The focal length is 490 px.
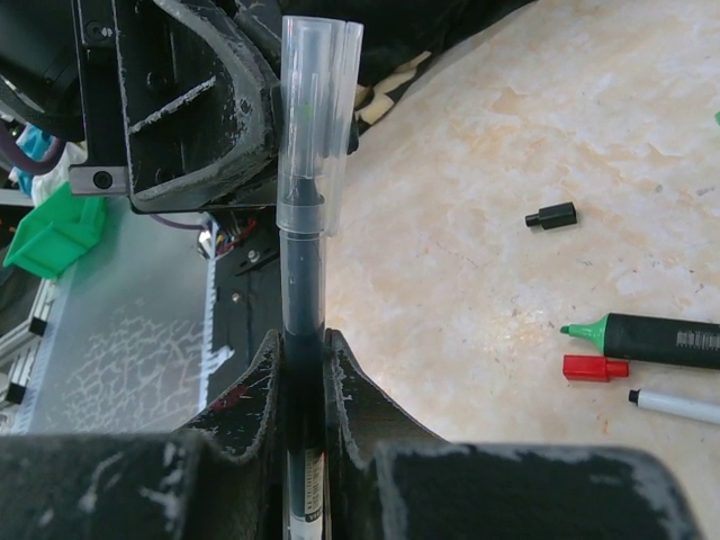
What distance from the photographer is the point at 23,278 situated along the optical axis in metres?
3.42

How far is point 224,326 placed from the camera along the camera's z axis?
0.51m

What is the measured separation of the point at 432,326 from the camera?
0.38 m

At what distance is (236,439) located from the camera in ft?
0.23

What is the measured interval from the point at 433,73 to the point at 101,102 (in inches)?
17.51

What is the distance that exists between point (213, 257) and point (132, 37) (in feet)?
1.52

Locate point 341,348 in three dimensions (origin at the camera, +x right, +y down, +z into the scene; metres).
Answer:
(-0.005, 0.020, 0.123)

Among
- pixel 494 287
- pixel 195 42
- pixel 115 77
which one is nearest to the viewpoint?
pixel 195 42

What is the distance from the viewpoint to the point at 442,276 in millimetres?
400

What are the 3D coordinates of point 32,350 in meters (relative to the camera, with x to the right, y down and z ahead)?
(-0.539, 0.132, 0.756)

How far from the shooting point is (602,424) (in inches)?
11.34

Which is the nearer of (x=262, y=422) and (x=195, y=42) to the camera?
(x=262, y=422)

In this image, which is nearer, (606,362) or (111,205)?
(606,362)

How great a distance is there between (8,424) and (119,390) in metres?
0.27

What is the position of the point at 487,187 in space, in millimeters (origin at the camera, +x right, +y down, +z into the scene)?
(107, -70, 422)

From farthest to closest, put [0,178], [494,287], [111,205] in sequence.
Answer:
[0,178] → [111,205] → [494,287]

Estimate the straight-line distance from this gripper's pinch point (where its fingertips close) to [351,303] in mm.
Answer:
291

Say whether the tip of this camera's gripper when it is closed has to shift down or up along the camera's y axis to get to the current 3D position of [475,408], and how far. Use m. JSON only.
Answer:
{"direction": "down", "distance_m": 0.072}

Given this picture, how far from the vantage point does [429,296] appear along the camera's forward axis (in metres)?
0.40

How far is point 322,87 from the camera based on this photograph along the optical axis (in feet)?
0.30

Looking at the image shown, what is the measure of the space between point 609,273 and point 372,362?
18.1 cm

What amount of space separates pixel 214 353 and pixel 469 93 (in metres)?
0.37

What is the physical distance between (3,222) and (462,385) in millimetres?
3609

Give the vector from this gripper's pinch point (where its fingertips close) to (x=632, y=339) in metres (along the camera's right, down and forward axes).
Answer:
(0.170, 0.018, 0.139)

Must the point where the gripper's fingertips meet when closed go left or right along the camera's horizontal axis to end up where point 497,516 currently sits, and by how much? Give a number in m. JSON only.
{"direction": "right", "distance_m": 0.024}

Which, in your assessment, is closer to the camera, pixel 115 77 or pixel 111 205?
pixel 115 77

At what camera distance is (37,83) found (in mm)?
180
